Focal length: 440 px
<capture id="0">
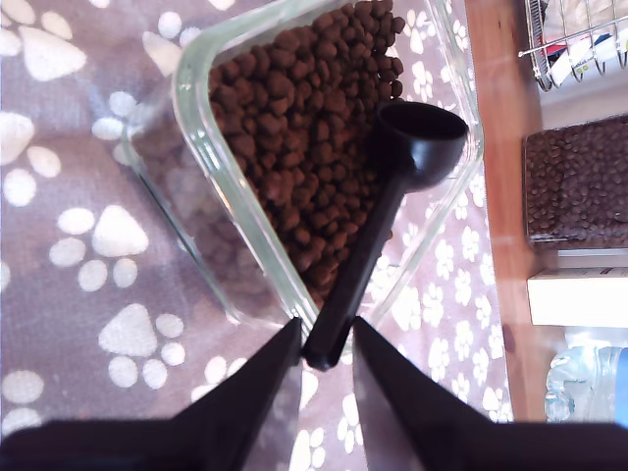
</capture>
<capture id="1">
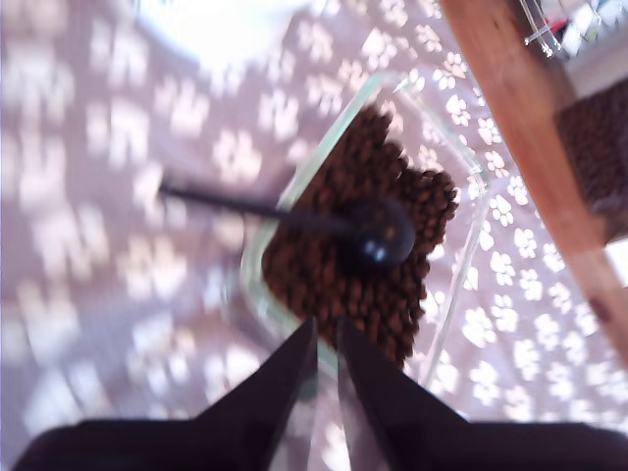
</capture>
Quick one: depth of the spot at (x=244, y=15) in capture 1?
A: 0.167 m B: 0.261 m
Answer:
B
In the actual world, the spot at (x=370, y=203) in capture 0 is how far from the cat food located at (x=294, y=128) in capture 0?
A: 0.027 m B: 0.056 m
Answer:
B
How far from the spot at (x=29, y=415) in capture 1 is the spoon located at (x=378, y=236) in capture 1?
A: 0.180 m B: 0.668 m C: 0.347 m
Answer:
A
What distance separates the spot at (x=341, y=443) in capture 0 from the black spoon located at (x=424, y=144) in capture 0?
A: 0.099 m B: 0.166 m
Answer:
B
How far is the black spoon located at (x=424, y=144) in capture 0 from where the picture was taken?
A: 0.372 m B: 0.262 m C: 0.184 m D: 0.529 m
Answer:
C
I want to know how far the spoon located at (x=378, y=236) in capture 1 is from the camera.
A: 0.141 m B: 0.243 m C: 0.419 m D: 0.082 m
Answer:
B
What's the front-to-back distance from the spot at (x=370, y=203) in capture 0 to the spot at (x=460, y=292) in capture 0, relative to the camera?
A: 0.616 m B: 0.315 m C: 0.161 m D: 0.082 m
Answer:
C
